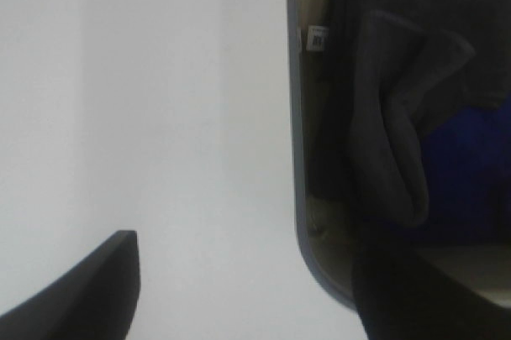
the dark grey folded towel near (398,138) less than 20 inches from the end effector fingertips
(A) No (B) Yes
B
